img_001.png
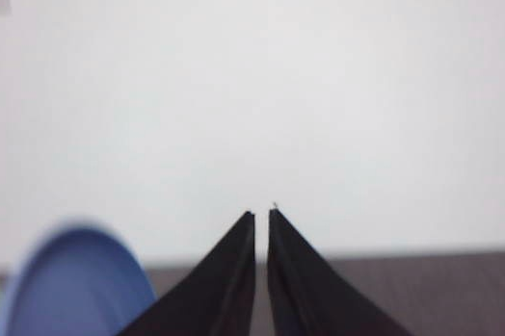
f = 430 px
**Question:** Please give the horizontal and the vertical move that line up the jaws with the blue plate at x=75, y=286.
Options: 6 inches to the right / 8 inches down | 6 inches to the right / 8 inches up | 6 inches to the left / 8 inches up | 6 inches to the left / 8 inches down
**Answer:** 6 inches to the left / 8 inches down

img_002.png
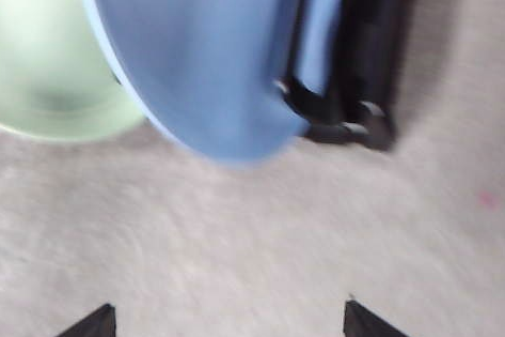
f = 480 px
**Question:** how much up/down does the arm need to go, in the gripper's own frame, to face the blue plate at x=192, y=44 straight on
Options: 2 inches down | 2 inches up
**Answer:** 2 inches up

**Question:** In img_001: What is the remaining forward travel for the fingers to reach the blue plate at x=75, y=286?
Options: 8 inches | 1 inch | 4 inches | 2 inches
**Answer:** 8 inches

